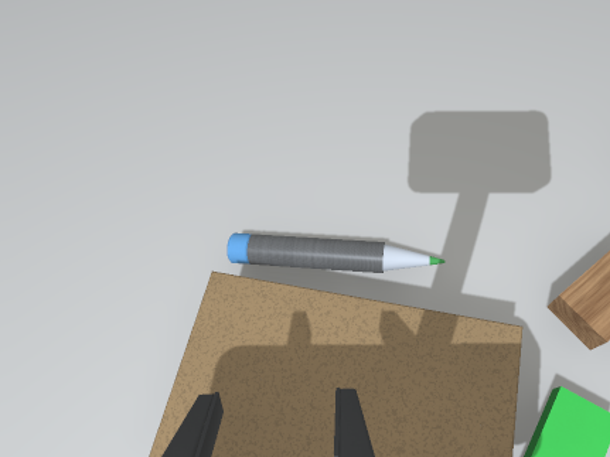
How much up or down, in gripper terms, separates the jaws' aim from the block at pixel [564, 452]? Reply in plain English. The up/down move of the end effector in its own frame that lines it up with the block at pixel [564, 452] is 0.078 meters down.
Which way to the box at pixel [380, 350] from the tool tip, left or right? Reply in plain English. Measured against the claw, the box at pixel [380, 350] lies right.
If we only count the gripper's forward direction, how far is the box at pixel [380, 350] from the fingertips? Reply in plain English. The axial distance from the jaws to the box at pixel [380, 350] is 0.061 meters.
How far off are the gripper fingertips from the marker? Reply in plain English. The distance separating the marker from the fingertips is 0.124 meters.
